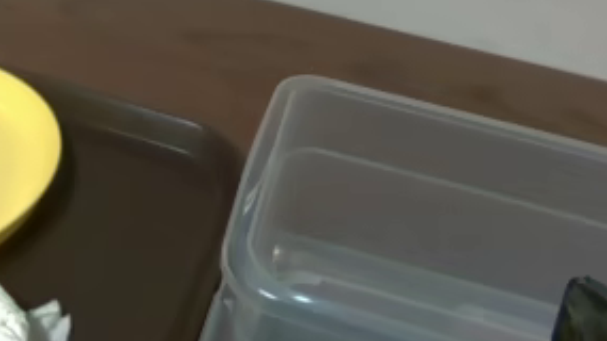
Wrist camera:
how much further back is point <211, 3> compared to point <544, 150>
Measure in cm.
27.1

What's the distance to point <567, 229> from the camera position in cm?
32.0

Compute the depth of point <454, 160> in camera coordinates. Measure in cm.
30.6

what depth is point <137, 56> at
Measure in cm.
47.5

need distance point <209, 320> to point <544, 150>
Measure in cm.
15.3

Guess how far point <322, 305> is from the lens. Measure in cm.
18.7

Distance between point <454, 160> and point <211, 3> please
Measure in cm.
32.6

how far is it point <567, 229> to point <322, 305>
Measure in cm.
17.2

